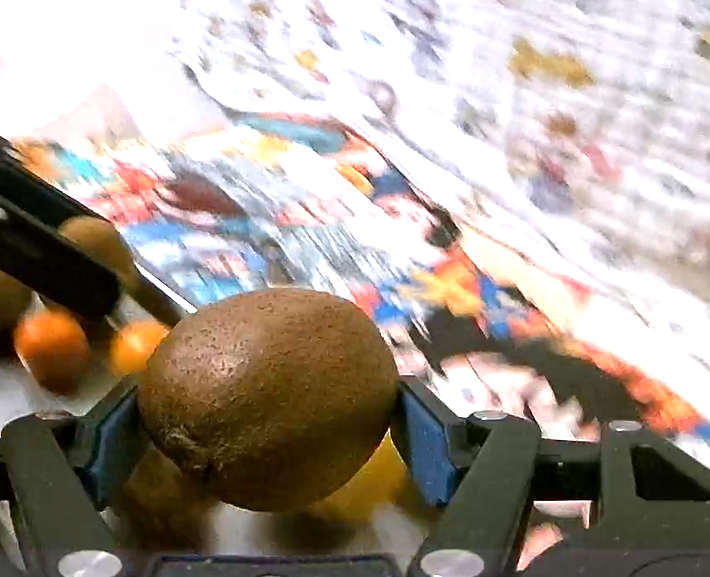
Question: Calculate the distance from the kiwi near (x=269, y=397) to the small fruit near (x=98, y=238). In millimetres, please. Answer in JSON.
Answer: {"value_mm": 103}

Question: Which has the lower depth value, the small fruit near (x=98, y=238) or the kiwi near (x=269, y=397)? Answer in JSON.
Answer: {"value": "kiwi"}

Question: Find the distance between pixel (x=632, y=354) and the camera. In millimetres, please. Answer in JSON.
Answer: {"value_mm": 399}

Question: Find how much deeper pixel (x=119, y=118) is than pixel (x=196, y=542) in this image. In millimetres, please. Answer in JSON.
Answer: {"value_mm": 819}

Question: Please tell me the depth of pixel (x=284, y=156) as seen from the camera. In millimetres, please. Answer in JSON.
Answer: {"value_mm": 546}

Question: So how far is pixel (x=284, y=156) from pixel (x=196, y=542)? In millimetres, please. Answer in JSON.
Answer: {"value_mm": 394}

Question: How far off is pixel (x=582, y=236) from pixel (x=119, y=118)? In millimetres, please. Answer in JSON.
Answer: {"value_mm": 877}

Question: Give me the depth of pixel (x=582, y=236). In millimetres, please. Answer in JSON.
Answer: {"value_mm": 459}

